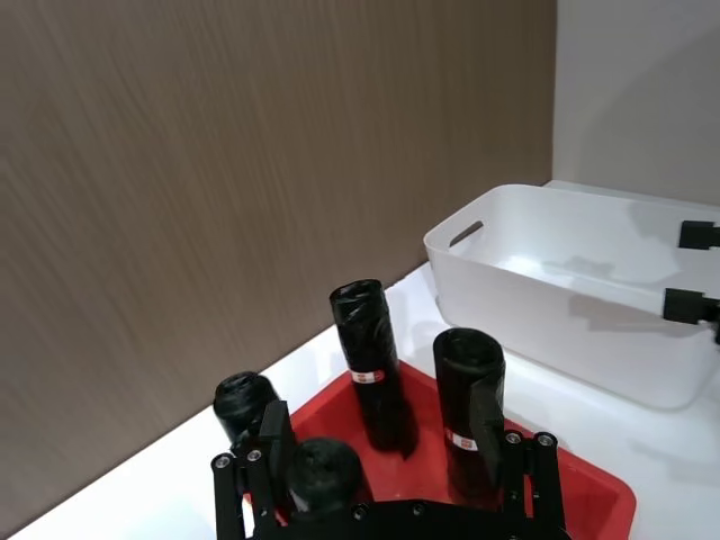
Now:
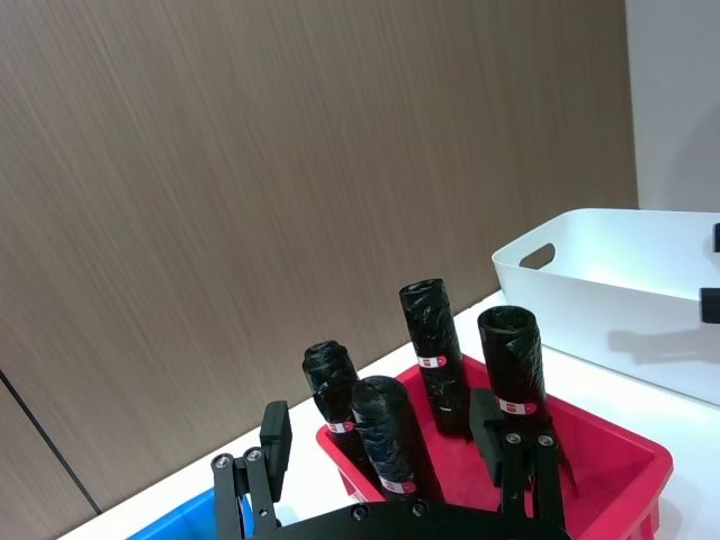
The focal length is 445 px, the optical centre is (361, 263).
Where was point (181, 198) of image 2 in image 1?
[23, 169]
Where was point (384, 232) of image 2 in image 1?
[301, 207]
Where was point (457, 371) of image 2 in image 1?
[393, 382]
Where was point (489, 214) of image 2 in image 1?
[416, 184]
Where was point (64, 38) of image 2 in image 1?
out of view
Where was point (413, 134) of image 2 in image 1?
[337, 90]
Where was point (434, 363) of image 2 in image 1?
[371, 379]
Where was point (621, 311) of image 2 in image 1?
[565, 312]
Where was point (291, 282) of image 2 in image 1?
[190, 273]
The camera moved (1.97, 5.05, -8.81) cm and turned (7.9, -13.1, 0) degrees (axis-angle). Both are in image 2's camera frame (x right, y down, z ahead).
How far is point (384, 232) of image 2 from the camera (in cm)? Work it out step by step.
In image 1: (301, 207)
Lens distortion: small
Without the rotation = (301, 207) rotated by (-7.9, 13.1, 0) degrees = (403, 269)
Parallax in y = 269 − 232 = 37 px
Pixels from centre = 269 − 263 = 6 px
Depth = (focal length × move down − pixels from centre × move ahead) ÷ parallax = (445 × 5.05 − 6 × (-8.81)) ÷ 37 = (2247.25 − (-52.86)) ÷ 37 = 2300.11 ÷ 37 = 62.2 cm
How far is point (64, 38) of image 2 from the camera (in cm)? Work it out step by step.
In image 1: out of view, so can't triangulate
Depth by eye ≈ 43.1 cm
